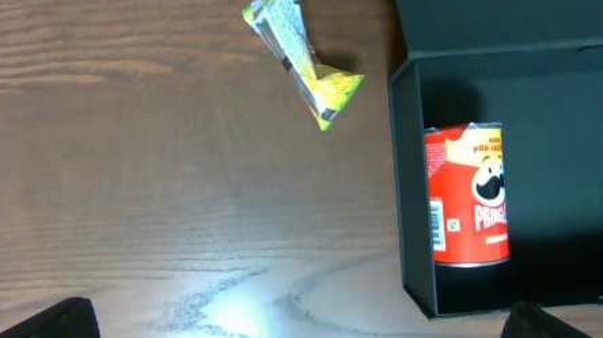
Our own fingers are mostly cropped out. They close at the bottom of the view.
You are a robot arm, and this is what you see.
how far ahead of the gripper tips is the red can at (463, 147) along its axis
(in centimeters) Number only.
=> 22
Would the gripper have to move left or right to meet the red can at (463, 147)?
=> right
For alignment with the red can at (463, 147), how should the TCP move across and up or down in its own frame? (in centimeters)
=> right: 12, down: 5
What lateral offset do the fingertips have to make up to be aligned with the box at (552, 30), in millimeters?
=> right: 174
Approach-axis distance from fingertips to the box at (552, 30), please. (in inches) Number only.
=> 9
